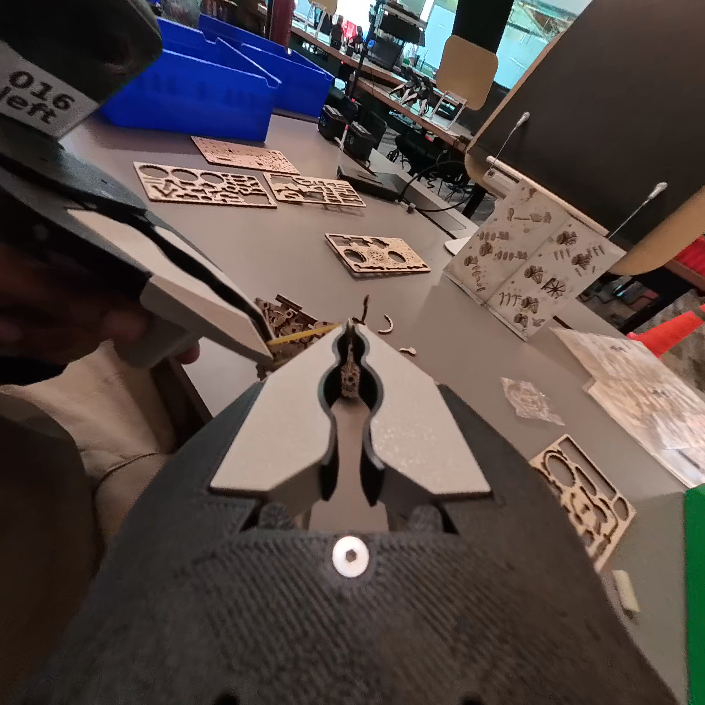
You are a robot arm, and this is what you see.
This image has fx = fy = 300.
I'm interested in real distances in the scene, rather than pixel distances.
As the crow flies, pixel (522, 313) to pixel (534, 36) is 261 inches.
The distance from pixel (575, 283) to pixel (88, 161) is 26 inches.
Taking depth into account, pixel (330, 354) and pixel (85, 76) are 7 inches apart.
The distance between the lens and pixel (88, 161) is 14 inches.
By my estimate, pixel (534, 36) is 175 inches from the camera.
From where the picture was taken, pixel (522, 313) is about 18 inches away.
